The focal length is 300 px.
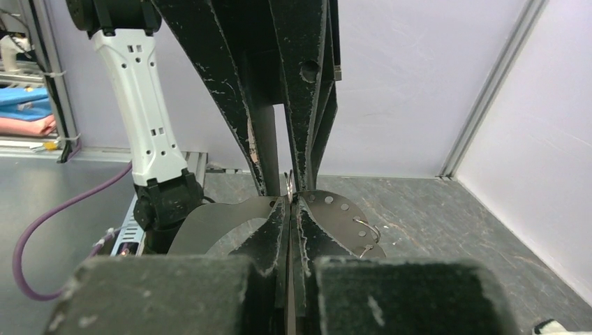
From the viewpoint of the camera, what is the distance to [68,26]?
22.09 inches

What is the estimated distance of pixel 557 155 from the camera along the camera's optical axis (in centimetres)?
64.1

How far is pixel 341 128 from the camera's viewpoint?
0.798m

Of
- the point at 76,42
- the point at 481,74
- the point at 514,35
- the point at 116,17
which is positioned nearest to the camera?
the point at 116,17

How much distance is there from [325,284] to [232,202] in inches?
24.26

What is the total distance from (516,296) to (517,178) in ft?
1.022

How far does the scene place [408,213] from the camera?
69.6 cm

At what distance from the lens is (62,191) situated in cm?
57.0

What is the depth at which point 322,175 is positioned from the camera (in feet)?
2.544

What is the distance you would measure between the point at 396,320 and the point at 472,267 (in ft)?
0.035

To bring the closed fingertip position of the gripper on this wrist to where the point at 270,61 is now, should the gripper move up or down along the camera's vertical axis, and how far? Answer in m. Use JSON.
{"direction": "up", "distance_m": 0.069}

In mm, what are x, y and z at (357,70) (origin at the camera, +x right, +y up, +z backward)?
(150, 234, -716)

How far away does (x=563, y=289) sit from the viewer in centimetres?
57.2

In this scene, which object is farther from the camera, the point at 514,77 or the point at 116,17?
the point at 514,77

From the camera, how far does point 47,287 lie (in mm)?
412

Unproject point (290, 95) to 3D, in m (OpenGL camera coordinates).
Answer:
(-0.002, 0.032, -0.131)

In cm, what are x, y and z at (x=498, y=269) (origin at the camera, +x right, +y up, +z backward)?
(40.4, -19.9, -59.2)

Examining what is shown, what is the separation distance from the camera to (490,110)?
0.806 metres

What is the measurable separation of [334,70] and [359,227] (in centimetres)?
8.4

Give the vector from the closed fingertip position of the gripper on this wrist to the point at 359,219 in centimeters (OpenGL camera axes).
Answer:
(3.6, -1.0, -1.0)

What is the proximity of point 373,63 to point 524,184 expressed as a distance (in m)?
0.457

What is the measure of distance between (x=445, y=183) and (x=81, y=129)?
926 millimetres

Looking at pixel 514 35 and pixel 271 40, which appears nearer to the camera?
pixel 271 40

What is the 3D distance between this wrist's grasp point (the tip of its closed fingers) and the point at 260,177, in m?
0.020

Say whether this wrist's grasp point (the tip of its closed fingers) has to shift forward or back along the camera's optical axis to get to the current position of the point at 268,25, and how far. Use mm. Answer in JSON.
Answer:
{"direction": "back", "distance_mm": 18}

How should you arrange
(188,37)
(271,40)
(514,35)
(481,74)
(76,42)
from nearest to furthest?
(188,37), (271,40), (76,42), (514,35), (481,74)
